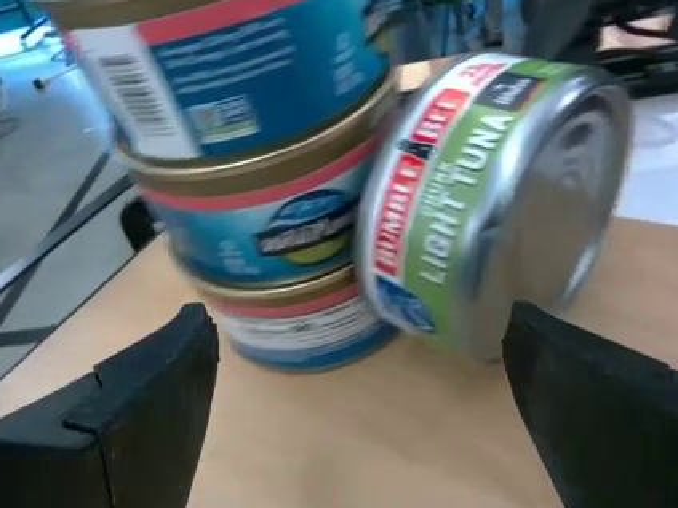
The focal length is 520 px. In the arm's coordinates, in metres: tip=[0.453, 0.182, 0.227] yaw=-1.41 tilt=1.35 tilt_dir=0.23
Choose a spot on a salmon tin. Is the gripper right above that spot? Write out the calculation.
Salmon tin: pixel (255, 213)
Going straight down, the gripper lands at: (408, 472)
Error right in the picture: about -0.020 m
Error up in the picture: about 0.031 m
Picture right, in the arm's axes = (cos(yaw), sin(yaw)) = (cos(-1.41), sin(-1.41)) = (0.160, -0.987)
Picture up, in the arm's axes = (-sin(yaw), cos(yaw)) = (0.987, 0.160)
Move = error right * picture right + error up * picture up = -0.020 * (0.160, -0.987) + 0.031 * (0.987, 0.160) = (0.027, 0.025) m
New position = tip + move = (0.453, 0.182) + (0.027, 0.025) = (0.480, 0.207) m
Length of the move = sqrt(0.027^2 + 0.025^2) = 0.037 m
Lined up (within 0.02 m)? 0.037 >= 0.02, so no
